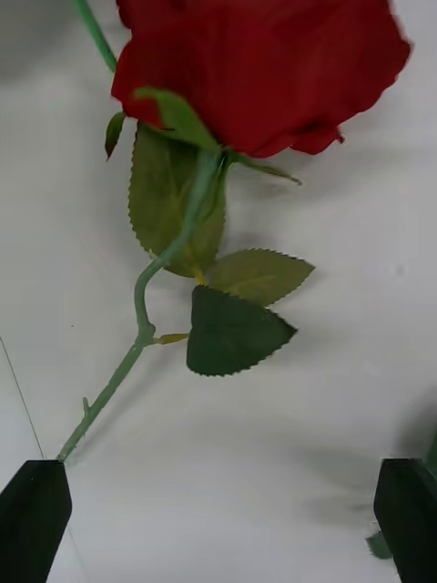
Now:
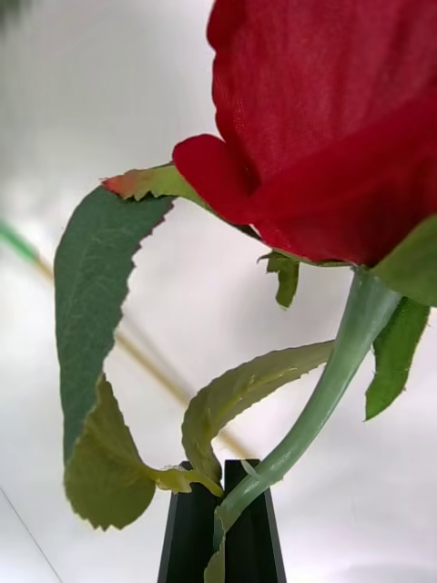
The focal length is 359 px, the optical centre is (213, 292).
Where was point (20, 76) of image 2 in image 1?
out of view
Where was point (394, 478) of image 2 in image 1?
[370, 373]
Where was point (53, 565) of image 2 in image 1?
[28, 407]
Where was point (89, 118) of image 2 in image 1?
out of view
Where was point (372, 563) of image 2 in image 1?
[327, 446]
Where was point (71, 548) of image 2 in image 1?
[51, 394]
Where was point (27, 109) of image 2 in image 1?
out of view
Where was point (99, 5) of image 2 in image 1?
out of view
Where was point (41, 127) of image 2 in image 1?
out of view
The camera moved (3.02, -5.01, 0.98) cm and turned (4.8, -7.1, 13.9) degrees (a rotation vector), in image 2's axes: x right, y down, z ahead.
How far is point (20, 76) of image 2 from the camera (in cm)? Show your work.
Match in image 1: out of view, so can't triangulate
Depth by eye ≈ 13.3 cm
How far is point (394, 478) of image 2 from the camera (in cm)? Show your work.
Match in image 1: (370, 373)
Lens distortion: small
With the camera's turn undone = (370, 373) rotated by (-4.8, 7.1, -13.9) degrees = (450, 362)
Disparity in y = 362 - 478 = -116 px
Pixels from centre = 362 - 292 = 70 px
Depth = (focal length × move down - pixels from centre × move ahead) / disparity = (359 × (-5.01) - 70 × 0.98) / (-116) = (-1798.59 - 68.6) / (-116) = -1867.19 / (-116) = 16.1 cm
